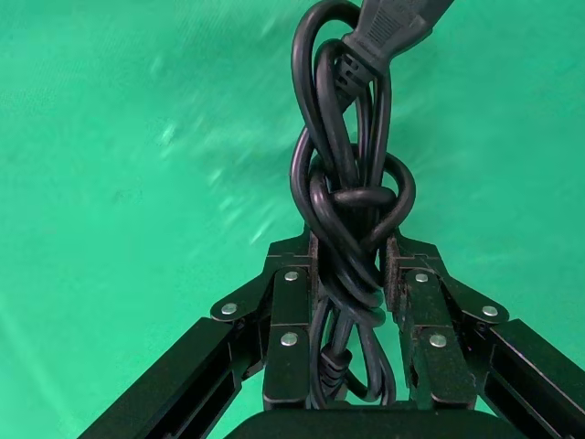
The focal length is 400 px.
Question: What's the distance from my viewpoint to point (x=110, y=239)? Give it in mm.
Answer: 227 mm.

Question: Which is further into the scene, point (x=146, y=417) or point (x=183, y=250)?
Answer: Point (x=183, y=250).

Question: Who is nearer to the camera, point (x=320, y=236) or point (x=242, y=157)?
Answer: Point (x=320, y=236).

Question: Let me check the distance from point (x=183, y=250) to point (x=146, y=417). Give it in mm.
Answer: 148 mm.

